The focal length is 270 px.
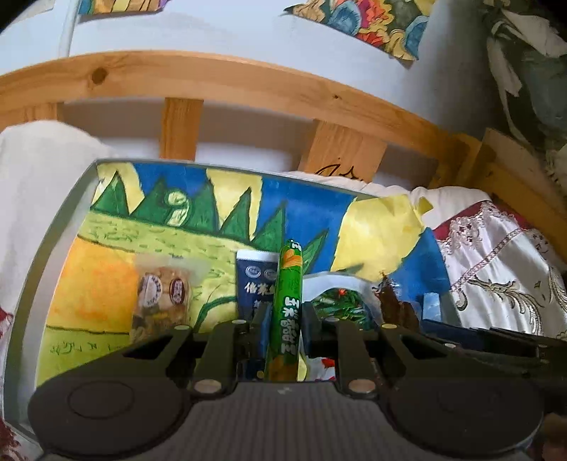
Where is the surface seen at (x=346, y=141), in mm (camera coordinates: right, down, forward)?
(82, -142, 329)

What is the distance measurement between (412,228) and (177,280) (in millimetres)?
236

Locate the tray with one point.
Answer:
[43,270]

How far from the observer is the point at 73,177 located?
0.19 metres

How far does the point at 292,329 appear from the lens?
137 mm

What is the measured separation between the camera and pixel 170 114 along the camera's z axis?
24.7 centimetres

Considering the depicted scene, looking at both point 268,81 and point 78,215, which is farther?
point 268,81

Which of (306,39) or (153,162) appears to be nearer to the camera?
(153,162)

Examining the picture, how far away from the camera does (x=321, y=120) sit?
300mm

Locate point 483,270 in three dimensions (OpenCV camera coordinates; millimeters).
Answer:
(245, 30, 257)

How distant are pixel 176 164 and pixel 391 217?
0.23m

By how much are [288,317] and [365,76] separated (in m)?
0.38

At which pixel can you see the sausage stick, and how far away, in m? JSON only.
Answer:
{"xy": [288, 305], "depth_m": 0.148}

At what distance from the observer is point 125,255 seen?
19.0cm

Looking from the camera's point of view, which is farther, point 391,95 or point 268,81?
point 391,95

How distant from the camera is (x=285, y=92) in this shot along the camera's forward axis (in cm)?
26.6

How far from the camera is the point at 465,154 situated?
0.40 metres

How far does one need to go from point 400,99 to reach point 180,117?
355 millimetres

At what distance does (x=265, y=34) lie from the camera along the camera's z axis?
0.27m
